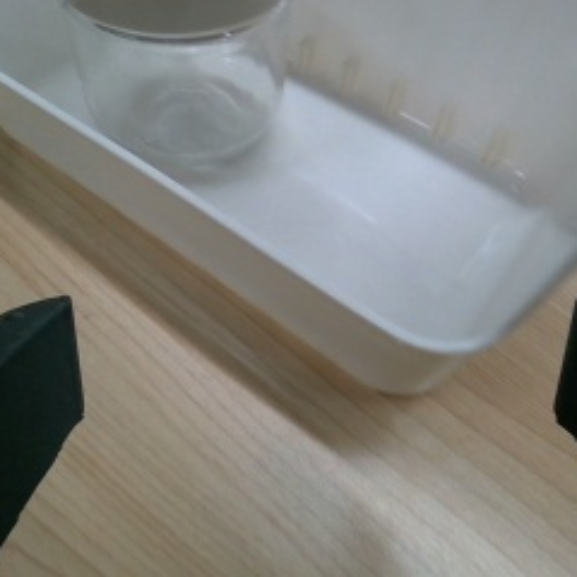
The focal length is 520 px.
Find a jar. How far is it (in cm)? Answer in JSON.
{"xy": [176, 82], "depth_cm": 17.4}
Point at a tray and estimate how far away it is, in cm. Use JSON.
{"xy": [385, 344], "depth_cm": 13.4}
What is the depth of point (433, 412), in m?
0.170
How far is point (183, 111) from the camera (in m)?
0.186
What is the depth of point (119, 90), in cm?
18.2
